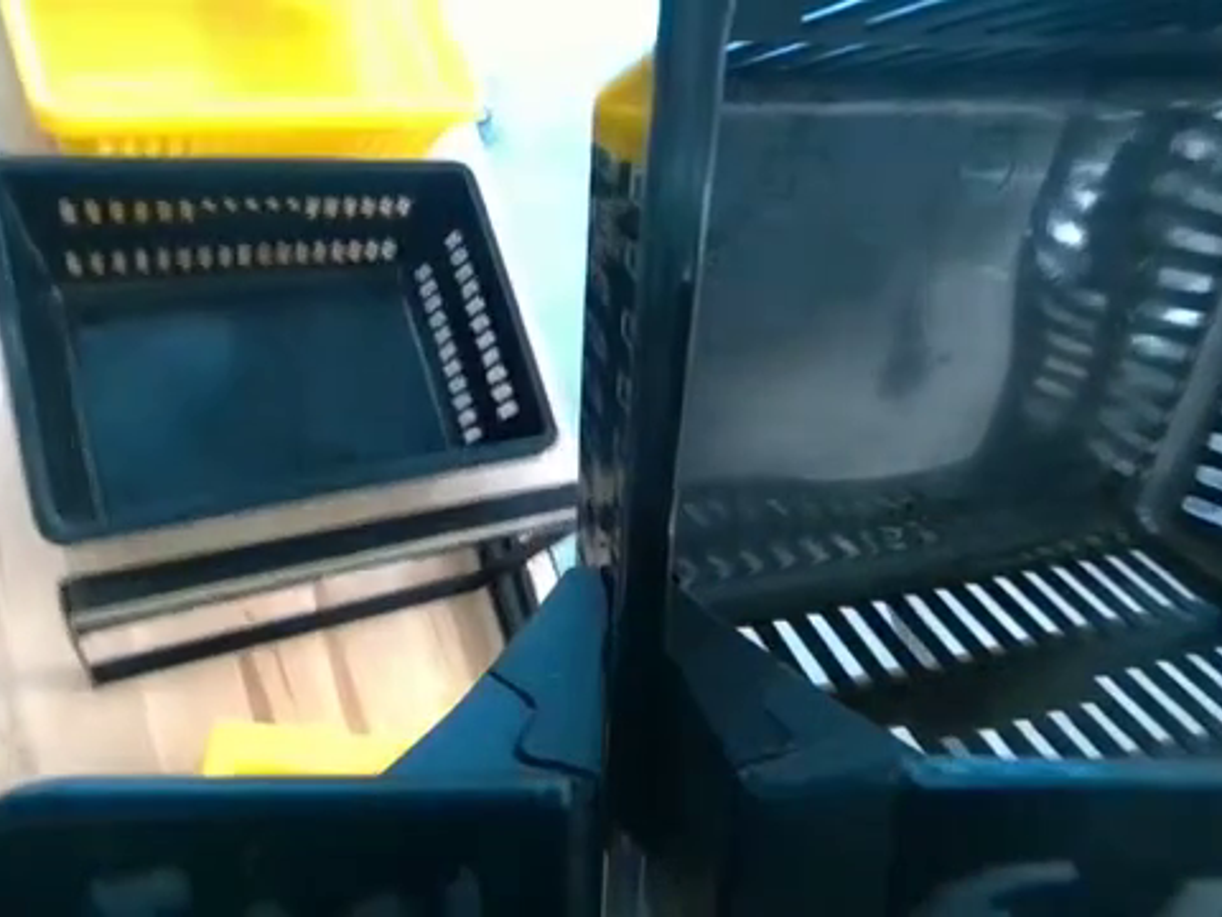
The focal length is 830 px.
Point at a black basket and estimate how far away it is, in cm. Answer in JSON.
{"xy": [268, 347], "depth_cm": 31.1}
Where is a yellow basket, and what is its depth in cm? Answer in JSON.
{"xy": [159, 77], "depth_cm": 33.7}
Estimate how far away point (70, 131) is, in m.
0.26
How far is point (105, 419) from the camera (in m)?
0.27
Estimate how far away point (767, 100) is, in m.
0.16
